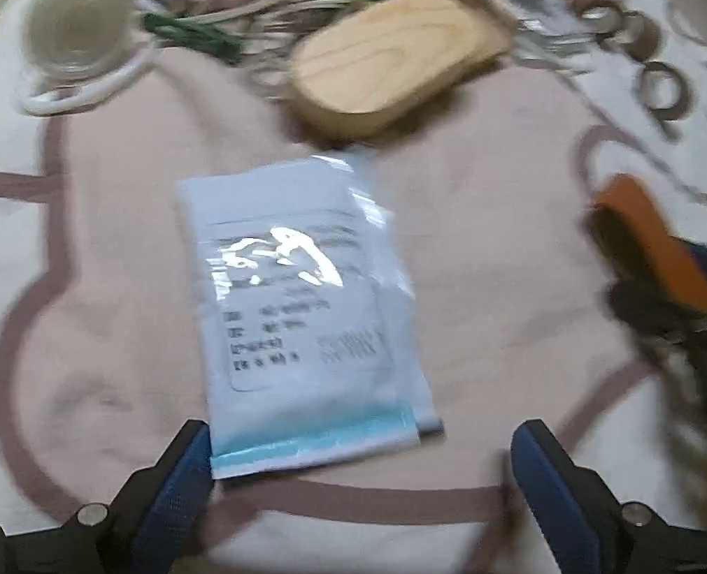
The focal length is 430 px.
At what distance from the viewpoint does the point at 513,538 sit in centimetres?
11.5

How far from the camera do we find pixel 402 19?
0.16 meters

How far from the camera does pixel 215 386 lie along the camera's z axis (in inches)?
4.61

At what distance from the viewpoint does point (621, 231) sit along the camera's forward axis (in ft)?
0.55

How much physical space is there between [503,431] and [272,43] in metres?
0.19

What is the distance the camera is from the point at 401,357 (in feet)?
0.44

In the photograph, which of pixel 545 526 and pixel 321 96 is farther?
pixel 321 96

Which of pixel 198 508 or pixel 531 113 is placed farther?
pixel 531 113

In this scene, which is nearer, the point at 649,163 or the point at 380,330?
the point at 380,330

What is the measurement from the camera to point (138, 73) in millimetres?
154

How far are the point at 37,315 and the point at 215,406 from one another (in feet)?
0.23

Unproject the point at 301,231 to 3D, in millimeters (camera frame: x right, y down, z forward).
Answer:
(-17, -19, 142)

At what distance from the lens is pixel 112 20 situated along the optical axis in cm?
14.2

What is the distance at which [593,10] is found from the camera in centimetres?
23.5

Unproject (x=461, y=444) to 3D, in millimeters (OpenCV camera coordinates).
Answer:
(34, 49, 126)

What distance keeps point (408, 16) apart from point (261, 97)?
0.07 meters

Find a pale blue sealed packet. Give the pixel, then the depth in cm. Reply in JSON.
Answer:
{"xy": [294, 315], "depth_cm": 13.0}

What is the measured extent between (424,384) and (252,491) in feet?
0.20
